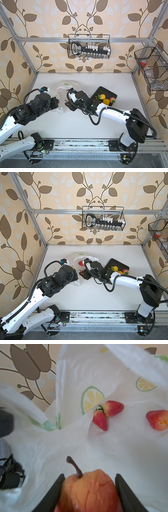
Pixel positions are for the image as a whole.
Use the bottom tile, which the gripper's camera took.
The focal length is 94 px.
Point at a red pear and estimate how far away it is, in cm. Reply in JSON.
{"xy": [160, 420], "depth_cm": 25.5}
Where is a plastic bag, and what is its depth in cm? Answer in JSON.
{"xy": [113, 446], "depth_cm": 29.8}
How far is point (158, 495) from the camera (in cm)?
21.3
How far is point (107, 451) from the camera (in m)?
0.30
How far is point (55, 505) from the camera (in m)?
0.06
